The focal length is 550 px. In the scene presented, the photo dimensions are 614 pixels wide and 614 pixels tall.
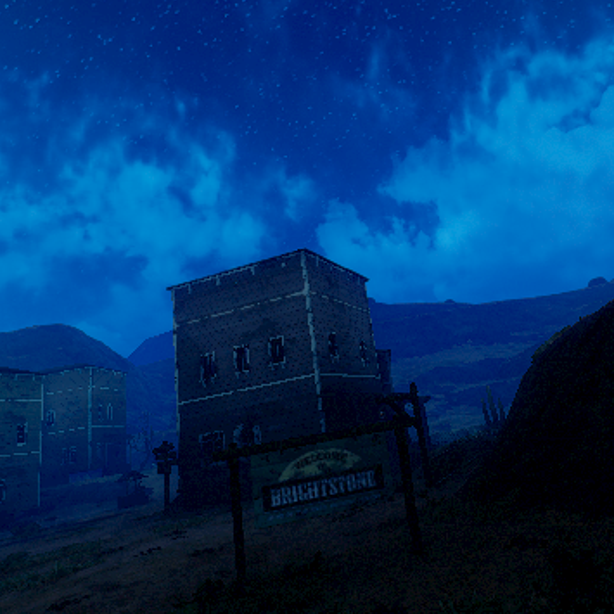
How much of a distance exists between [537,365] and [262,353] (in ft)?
55.4

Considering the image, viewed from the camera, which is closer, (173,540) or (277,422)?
(173,540)

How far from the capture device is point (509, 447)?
12.4 metres

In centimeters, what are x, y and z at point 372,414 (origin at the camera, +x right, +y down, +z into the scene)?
(380, 585, 3155)

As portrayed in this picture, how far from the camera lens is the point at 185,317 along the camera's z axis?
31.0 metres

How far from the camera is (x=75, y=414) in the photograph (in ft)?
207

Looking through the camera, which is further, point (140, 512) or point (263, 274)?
point (140, 512)

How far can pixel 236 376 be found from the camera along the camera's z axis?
2890 cm

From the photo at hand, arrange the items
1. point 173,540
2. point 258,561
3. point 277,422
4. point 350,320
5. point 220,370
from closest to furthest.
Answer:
point 258,561 < point 173,540 < point 277,422 < point 220,370 < point 350,320

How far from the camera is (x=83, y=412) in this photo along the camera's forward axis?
63120mm

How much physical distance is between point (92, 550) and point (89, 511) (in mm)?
32098

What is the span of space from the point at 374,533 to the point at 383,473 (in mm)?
3329

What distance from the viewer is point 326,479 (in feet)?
32.7

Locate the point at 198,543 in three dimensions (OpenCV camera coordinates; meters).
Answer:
(-2.73, 6.17, 16.31)

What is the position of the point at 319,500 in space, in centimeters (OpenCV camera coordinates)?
(28, 320, 990)

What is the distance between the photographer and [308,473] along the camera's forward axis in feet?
32.8

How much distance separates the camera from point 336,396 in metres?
26.0

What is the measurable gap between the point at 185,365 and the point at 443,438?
27894mm

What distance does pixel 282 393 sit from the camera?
27.5 m

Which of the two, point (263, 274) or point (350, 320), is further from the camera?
point (350, 320)

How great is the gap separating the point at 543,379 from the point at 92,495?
50.2m

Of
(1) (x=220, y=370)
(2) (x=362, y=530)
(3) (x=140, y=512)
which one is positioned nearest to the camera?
(2) (x=362, y=530)

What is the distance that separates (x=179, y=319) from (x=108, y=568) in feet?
55.0
